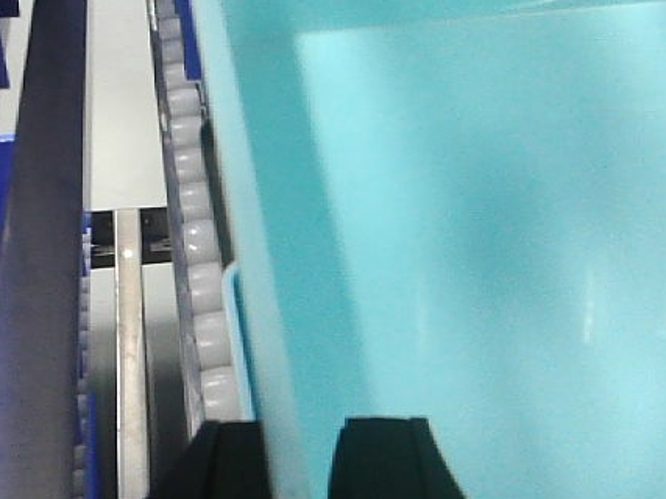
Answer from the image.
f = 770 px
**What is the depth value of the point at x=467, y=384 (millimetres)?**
201

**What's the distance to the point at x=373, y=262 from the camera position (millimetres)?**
211

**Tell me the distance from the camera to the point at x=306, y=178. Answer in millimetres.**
218

